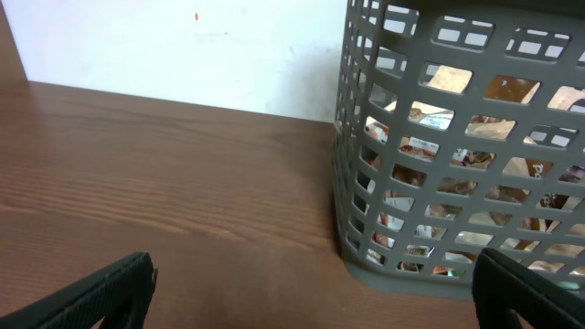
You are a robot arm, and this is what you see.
Operator: Need the closer of the white wall near (183, 46) and the point at (99, 281) to the camera. Answer in a sentence.
Robot: The point at (99, 281) is closer to the camera.
Operator: I need to know if the container near (458, 137) is closer than 44 cm to the camera. Yes or no?
Robot: yes
Operator: Any idea how far the point at (27, 155) is from the white wall near (183, 46)? Tell me briefly.
Robot: Straight line: 30.5 cm.
